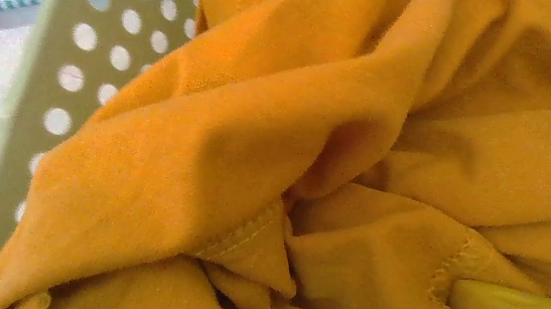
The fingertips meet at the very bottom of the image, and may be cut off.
- Do the fingers need to come up or go down in the wrist cam's view to aim at the t-shirt at 283,112?
- up
